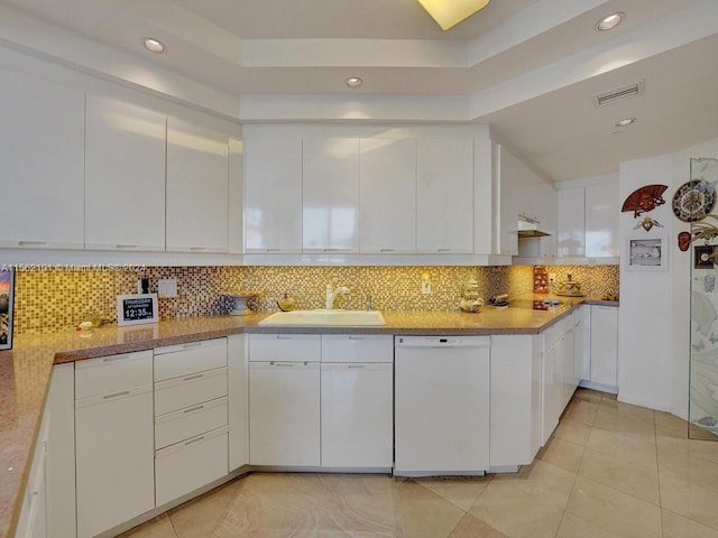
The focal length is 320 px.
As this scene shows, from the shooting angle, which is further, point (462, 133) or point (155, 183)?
point (462, 133)

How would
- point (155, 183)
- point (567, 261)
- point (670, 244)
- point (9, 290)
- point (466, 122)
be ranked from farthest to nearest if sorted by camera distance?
point (567, 261) > point (670, 244) > point (466, 122) > point (155, 183) > point (9, 290)

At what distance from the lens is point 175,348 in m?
1.69

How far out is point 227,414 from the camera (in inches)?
74.2

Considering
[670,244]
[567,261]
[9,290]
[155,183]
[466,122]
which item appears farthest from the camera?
[567,261]

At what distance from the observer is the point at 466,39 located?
1.82 meters

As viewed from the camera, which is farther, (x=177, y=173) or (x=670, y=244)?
(x=670, y=244)

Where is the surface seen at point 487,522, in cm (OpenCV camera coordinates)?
(67, 132, 163)

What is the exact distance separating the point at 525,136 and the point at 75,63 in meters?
2.86

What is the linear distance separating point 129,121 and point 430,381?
2.33 m

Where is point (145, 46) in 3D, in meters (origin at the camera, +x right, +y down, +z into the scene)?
(-1.15, -1.20, 1.69)

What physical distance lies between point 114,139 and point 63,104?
0.24 m

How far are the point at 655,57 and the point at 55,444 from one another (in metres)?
3.28

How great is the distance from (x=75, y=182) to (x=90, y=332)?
82 centimetres

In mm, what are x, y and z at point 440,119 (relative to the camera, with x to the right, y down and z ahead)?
(562, -1034, 2176)

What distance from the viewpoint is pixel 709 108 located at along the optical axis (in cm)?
202

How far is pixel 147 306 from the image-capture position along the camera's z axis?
2033 millimetres

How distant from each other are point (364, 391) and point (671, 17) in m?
2.44

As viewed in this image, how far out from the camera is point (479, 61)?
1.80 metres

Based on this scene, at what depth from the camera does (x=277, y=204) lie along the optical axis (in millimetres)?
2252

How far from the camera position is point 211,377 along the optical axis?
1823mm

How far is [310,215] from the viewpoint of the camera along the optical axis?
225 centimetres

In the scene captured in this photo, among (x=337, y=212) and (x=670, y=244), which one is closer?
(x=337, y=212)
